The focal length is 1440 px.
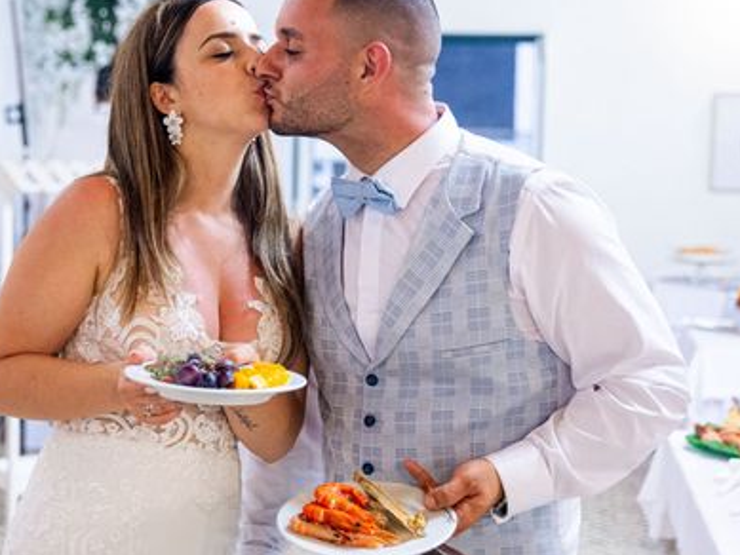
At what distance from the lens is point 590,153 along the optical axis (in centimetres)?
890

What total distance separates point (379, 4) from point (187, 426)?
2.31 feet

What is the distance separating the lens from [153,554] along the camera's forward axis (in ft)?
7.09

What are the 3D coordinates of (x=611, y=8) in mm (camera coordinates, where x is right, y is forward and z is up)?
(1460, 8840, 1630)

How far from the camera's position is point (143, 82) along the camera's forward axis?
2249mm

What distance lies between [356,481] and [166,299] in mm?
432

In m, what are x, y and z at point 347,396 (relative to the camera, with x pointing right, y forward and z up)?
(-0.03, 2.08, -0.17)

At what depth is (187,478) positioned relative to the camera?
86.5 inches

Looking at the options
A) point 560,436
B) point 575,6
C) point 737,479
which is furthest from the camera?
point 575,6

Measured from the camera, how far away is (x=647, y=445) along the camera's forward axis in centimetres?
195

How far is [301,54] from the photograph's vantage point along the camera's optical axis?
6.74 ft

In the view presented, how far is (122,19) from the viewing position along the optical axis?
7.39m

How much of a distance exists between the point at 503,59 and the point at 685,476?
6.30 meters

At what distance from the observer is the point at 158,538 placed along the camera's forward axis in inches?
85.4

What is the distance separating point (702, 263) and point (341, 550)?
20.5 feet

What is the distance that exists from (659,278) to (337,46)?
19.5 ft

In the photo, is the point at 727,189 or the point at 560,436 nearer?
the point at 560,436

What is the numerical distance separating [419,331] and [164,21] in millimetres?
663

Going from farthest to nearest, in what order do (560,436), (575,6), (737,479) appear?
(575,6), (737,479), (560,436)

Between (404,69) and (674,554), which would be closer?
(404,69)

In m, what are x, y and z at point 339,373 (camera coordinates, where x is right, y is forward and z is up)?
(-0.04, 2.09, -0.14)

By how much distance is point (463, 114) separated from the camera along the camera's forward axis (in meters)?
9.11
